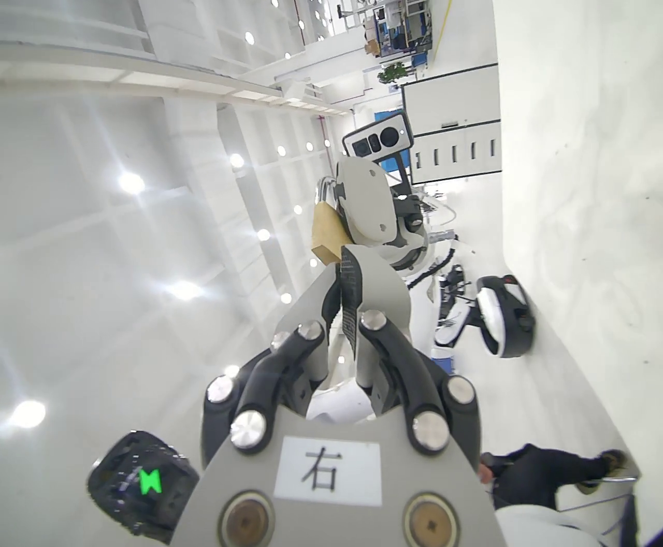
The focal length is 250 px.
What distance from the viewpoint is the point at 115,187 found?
2.570 metres

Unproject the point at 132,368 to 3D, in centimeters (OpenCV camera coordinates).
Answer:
(-222.9, 122.3, 261.3)

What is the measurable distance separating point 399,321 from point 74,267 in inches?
131.24

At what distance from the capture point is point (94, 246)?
7.860ft

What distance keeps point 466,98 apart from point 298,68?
3955mm

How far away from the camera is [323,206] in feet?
0.498

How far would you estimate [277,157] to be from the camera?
4.784m

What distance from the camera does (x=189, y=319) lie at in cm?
320.9

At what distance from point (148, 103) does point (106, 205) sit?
139.4 cm

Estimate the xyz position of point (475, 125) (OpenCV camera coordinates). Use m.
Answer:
(1.023, -0.950, 1.698)

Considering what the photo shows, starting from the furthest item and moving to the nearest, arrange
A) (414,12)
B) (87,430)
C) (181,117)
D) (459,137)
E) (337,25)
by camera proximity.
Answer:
(337,25) > (414,12) > (181,117) > (87,430) > (459,137)

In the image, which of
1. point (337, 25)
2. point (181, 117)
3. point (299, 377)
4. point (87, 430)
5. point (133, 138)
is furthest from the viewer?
point (337, 25)

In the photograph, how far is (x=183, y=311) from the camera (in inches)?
123.95

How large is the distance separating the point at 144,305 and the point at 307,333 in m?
3.485

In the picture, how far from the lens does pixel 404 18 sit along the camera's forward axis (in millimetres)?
3883

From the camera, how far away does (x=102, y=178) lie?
2471 millimetres

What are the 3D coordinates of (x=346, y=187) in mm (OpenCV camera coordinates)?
(10, -44, 149)

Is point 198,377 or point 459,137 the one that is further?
point 198,377

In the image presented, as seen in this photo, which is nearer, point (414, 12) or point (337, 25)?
point (414, 12)

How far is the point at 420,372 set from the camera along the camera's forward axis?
2.71 inches

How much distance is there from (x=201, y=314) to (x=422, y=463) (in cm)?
384.5

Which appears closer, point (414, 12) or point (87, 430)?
point (87, 430)

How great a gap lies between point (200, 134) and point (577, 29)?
13.308 feet
